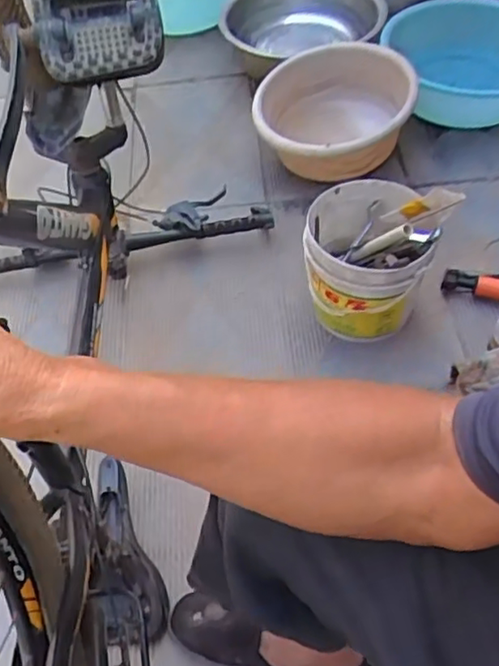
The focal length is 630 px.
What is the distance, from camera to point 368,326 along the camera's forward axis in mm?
1043

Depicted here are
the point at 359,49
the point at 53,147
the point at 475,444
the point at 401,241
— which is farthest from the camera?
the point at 359,49

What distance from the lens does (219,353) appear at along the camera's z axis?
3.496ft

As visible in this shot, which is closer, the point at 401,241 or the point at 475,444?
the point at 475,444

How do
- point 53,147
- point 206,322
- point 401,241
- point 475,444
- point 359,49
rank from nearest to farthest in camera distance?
point 475,444 → point 53,147 → point 401,241 → point 206,322 → point 359,49

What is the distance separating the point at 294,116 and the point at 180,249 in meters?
0.40

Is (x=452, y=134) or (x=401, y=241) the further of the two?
(x=452, y=134)

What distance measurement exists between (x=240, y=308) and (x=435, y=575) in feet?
2.58

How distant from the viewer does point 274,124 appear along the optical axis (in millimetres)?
1350

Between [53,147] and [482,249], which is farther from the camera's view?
[482,249]

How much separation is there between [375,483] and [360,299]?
0.67m

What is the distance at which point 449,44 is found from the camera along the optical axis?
1.50 metres

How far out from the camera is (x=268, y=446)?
1.075ft

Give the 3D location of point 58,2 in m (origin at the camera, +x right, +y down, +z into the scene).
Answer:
(-0.144, -0.247, 0.495)

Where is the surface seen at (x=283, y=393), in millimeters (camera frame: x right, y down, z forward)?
(19, 34, 347)

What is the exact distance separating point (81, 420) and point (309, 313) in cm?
84.3

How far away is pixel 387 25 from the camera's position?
4.696 ft

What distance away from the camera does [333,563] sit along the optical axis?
0.38m

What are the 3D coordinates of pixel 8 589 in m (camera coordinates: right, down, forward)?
(-0.204, 0.217, 0.508)

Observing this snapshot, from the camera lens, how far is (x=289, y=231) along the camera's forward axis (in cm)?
125.2

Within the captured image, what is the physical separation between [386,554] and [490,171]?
113.1cm

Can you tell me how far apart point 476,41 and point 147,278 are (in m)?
0.95

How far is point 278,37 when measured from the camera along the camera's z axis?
5.095 ft
